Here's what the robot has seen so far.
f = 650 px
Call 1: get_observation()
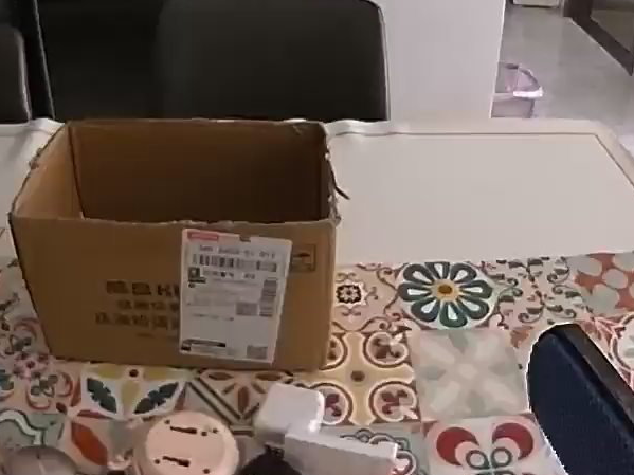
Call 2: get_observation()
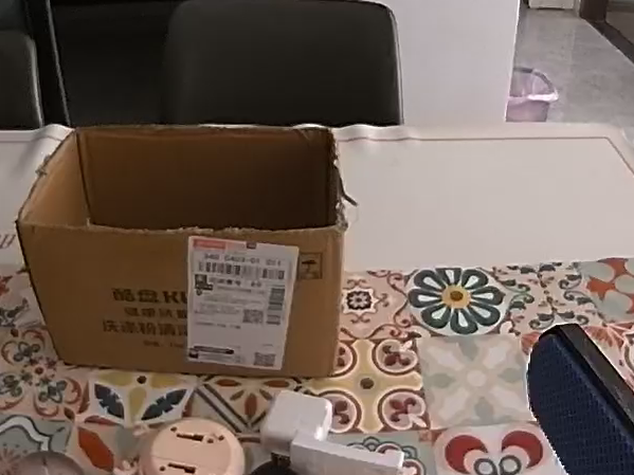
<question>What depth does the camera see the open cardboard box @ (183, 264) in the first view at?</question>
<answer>45.3 cm</answer>
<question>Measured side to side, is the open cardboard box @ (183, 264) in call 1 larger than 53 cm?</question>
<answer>no</answer>
